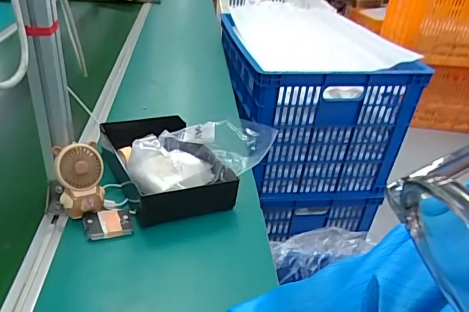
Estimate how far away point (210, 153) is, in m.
0.652
